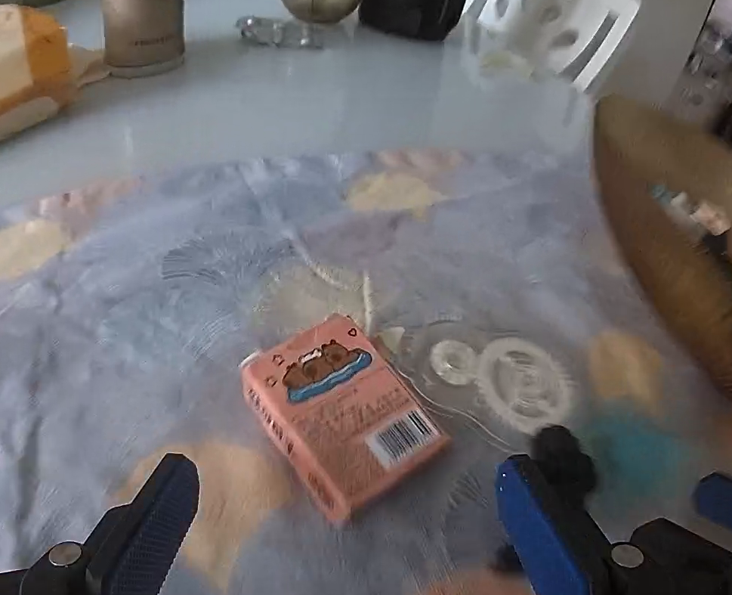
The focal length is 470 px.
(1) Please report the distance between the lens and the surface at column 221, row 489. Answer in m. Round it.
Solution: That's 0.13 meters.
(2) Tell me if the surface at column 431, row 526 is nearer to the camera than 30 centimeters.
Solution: yes
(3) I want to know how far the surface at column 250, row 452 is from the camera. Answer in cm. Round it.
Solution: Roughly 14 centimeters from the viewpoint.
